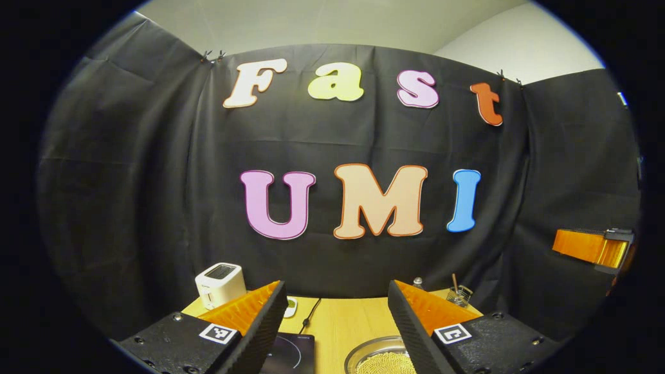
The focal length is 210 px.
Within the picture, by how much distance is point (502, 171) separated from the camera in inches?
26.74

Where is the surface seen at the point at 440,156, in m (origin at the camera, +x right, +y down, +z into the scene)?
(0.424, -0.139, 0.720)

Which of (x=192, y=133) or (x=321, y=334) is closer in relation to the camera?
(x=321, y=334)

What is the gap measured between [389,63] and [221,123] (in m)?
0.804

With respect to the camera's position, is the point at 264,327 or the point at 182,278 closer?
the point at 264,327

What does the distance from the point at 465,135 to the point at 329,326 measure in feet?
3.245

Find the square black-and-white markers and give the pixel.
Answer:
(218, 333)

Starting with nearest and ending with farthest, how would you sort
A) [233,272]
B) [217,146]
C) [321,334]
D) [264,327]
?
[264,327] < [321,334] < [233,272] < [217,146]

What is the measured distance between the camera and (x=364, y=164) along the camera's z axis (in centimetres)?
72.9

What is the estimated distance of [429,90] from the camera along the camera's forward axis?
72.0 centimetres

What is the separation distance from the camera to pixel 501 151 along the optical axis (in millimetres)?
687

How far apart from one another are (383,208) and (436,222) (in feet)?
0.778

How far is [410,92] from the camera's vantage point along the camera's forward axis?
2.387 feet

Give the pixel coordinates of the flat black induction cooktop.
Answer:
(290, 368)

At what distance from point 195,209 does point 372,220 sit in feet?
2.519

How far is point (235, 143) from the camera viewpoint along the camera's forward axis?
783 mm

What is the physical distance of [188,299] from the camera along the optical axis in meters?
0.698

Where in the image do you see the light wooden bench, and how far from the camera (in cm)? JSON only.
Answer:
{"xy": [332, 329], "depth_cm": 52.4}

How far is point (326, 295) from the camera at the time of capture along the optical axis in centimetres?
75.5

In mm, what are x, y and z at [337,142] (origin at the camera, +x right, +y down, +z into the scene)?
(20, -189, 749)
